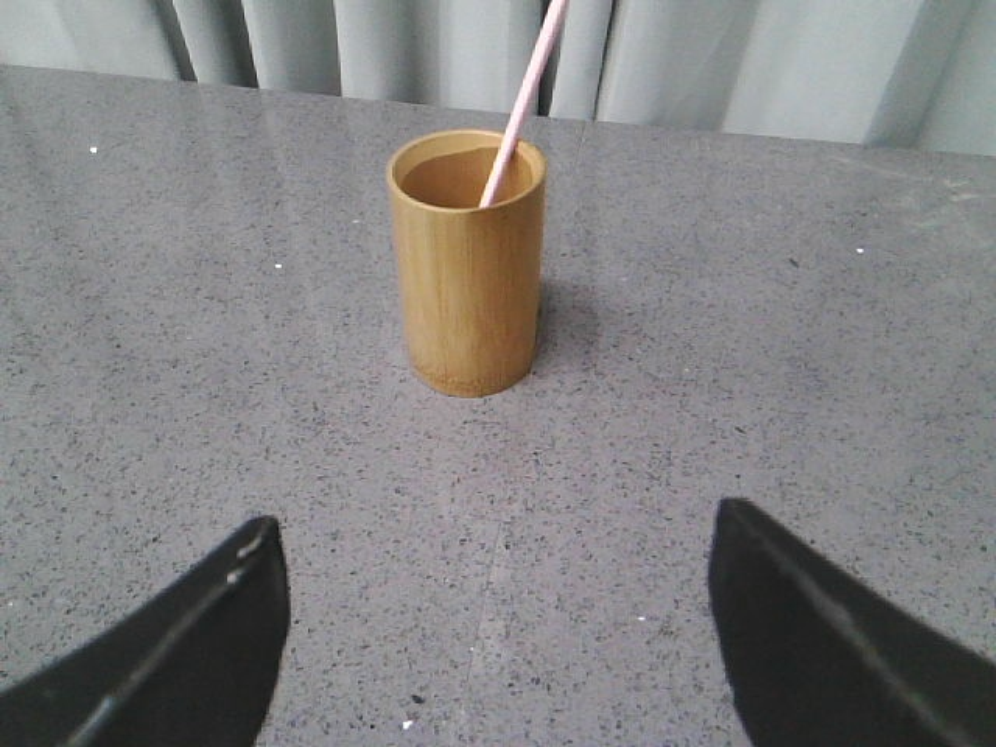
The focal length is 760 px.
Q: Check whether the tan bamboo cup measures more than 40 mm from side to side.
A: yes
Q: If I'm looking through this camera, how far away is the tan bamboo cup? [millimetres]
A: 376
Q: From where this photo was taken, how far away is the single pale pink chopstick? [millimetres]
A: 399
Q: What is the true length of the tan bamboo cup, not its size in pixels? [millimetres]
A: 148
